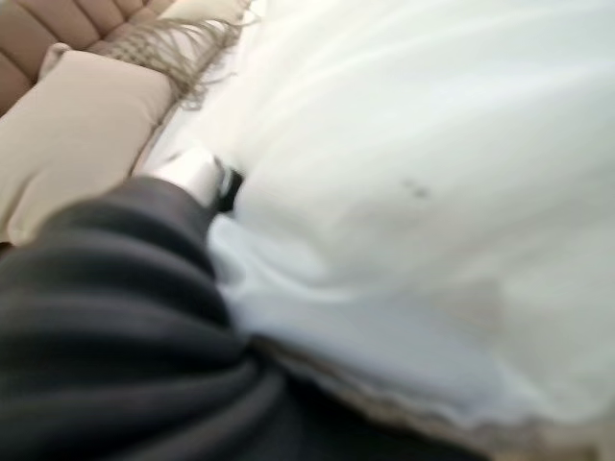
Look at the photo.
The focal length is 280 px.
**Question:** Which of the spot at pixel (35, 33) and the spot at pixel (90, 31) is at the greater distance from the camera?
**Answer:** spot at pixel (90, 31)

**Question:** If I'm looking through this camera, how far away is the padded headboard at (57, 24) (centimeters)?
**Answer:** 90.7

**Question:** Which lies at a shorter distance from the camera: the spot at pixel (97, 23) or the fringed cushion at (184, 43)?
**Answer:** fringed cushion at (184, 43)

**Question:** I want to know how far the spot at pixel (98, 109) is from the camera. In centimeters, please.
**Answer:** 70.5

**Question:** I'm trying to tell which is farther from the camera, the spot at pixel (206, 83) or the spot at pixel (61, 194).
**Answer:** spot at pixel (206, 83)

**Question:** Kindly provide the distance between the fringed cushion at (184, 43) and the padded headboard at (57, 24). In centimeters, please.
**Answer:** 43.0

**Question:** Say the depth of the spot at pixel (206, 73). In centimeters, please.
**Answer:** 89.3

